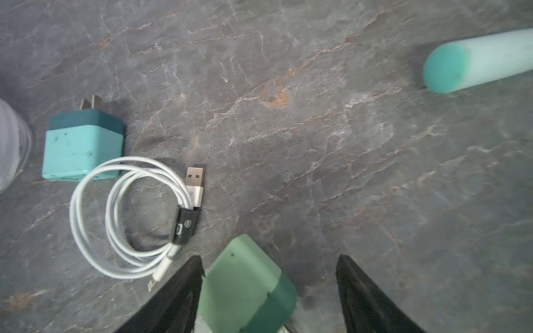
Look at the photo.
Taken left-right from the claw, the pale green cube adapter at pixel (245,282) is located 1.2 cm to the left.
